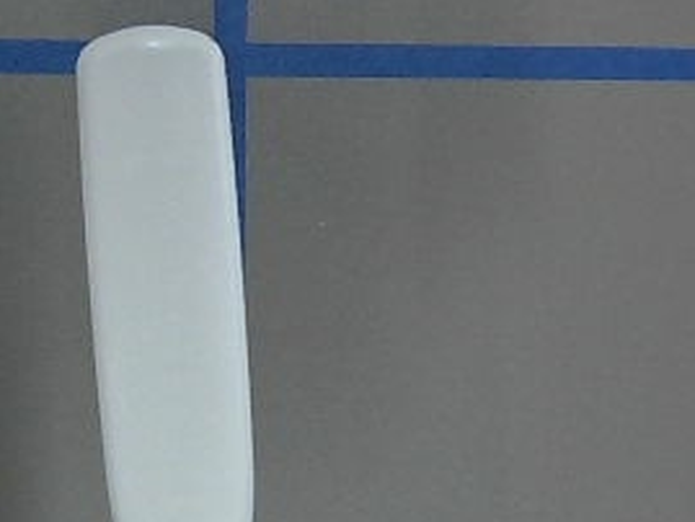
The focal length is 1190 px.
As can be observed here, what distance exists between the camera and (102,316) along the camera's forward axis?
0.293 metres

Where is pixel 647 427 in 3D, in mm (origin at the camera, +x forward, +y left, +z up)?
(366, -89, -50)

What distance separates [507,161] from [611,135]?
32 mm

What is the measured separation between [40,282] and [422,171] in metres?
0.118

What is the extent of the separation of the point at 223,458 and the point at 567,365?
0.393ft

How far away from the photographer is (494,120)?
36.2 centimetres

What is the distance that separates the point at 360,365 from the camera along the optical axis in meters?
0.356

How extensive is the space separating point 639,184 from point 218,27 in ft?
0.440

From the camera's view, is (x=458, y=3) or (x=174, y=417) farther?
(x=458, y=3)

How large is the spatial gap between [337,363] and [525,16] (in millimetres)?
117

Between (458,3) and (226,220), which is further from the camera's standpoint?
(458,3)

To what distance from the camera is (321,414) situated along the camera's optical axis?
0.354m

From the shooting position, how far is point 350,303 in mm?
356

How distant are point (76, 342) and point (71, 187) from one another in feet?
0.150

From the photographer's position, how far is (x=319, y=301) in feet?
1.163

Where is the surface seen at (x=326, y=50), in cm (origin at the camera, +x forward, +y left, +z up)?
(35.6, 0.6, 6.2)

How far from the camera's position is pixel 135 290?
29.1cm

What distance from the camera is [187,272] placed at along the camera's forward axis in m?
0.293

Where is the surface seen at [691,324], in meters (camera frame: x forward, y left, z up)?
(0.368, -0.103, -0.019)

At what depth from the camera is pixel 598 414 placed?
36.4 centimetres
